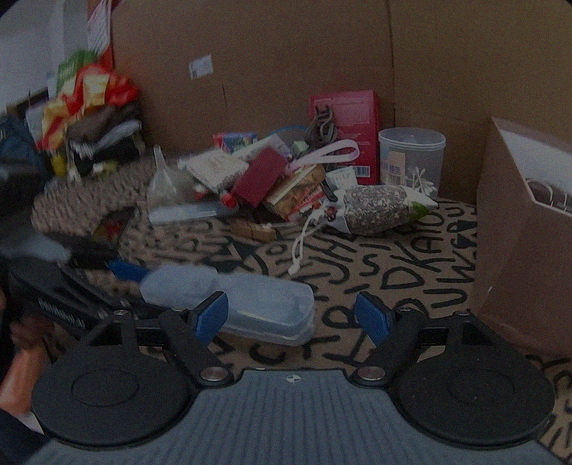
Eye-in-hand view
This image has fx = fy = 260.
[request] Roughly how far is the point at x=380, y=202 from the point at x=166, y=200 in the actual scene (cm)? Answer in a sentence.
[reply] The direct distance between the point at x=380, y=202 and the point at x=166, y=200 works out to 32.3 centimetres.
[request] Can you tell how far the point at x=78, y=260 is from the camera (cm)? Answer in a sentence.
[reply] The distance between the lens and the point at x=78, y=260 is 17.4 centimetres.
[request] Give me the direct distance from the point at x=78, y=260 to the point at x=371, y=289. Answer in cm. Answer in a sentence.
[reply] Going straight from the point at x=78, y=260 to the point at x=371, y=289 covers 25.8 centimetres.
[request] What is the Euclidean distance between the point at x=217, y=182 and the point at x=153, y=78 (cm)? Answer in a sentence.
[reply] The real-world distance between the point at x=217, y=182 and the point at x=153, y=78 is approximately 50.2 centimetres.
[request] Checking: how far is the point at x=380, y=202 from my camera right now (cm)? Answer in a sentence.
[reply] Along the camera's viewing axis, the point at x=380, y=202 is 26.3 centimetres out.
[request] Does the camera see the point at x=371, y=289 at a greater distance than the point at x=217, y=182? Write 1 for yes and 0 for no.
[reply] 0
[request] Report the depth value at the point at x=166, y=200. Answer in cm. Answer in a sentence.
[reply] The depth of the point at x=166, y=200 is 39.4 centimetres.
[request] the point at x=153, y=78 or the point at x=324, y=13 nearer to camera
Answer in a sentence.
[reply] In this photo, of the point at x=153, y=78 and the point at x=324, y=13, the one closer to the camera is the point at x=324, y=13.
